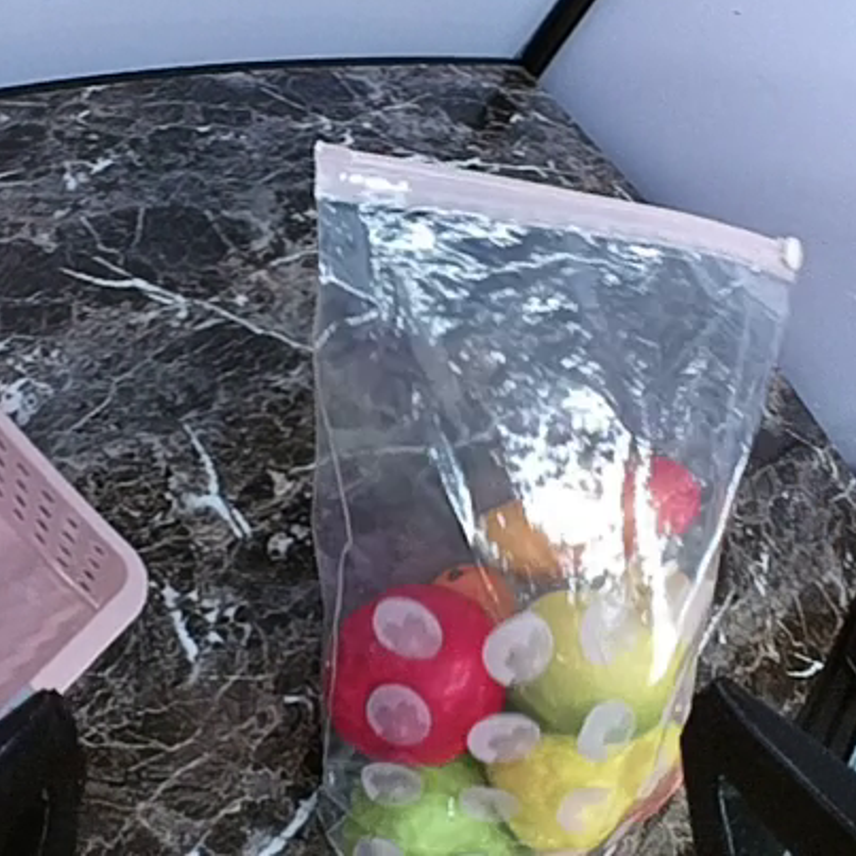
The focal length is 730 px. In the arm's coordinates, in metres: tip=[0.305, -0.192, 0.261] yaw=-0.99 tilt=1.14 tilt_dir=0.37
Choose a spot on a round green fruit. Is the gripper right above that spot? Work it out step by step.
Round green fruit: pixel (413, 812)
Spot straight below the gripper: (143, 796)
Error right in the picture ≈ 0.109 m
Error up in the picture ≈ -0.001 m
Picture right, in the arm's axes = (cos(yaw), sin(yaw)) = (cos(-0.99), sin(-0.99)) = (0.549, -0.836)
Picture up, in the arm's axes = (-sin(yaw), cos(yaw)) = (0.836, 0.549)
Move = error right · picture right + error up · picture up = 0.109 · (0.549, -0.836) + (-0.001) · (0.836, 0.549) = (0.059, -0.092) m
New position = tip + move = (0.305, -0.192) + (0.059, -0.092) = (0.364, -0.284) m
Distance to move = √(0.059² + (-0.092)²) = 0.109 m
Lined up (within 0.02 m)? 0.109 ≥ 0.02, so no
